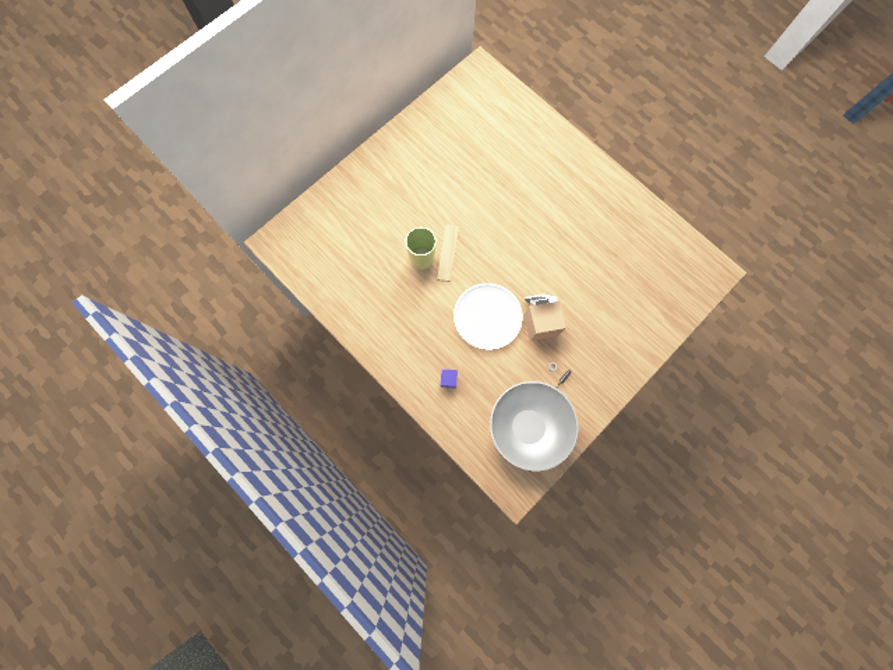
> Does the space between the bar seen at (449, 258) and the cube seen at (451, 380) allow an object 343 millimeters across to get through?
no
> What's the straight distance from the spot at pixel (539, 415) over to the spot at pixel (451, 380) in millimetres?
187 millimeters
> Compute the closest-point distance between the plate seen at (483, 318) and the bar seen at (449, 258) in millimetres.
37 millimeters
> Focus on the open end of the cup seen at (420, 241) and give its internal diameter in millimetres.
56 millimeters
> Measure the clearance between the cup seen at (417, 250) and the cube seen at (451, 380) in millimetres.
216 millimeters
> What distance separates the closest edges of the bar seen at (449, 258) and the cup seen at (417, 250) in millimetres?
13 millimeters
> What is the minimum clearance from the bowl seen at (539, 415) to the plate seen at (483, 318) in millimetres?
92 millimeters
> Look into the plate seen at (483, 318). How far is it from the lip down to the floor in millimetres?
10 millimeters
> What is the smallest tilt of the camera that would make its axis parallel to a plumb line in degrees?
14 deg
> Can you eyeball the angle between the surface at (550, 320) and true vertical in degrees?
90 deg
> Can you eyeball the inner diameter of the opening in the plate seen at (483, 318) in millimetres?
132 millimeters
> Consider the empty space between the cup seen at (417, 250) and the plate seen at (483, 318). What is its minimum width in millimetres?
91 millimeters
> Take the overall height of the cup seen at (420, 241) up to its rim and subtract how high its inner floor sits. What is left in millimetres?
82 millimeters
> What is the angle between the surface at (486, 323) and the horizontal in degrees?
0 deg
